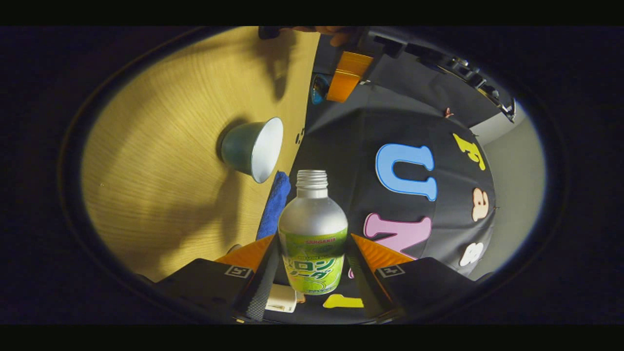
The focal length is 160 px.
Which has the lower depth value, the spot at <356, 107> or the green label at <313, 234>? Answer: The green label at <313, 234>
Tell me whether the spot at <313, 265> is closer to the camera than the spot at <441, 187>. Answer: Yes
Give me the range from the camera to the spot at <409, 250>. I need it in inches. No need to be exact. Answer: 19 inches
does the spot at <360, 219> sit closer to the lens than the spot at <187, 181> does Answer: No
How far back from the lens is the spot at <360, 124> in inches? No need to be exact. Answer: 22 inches
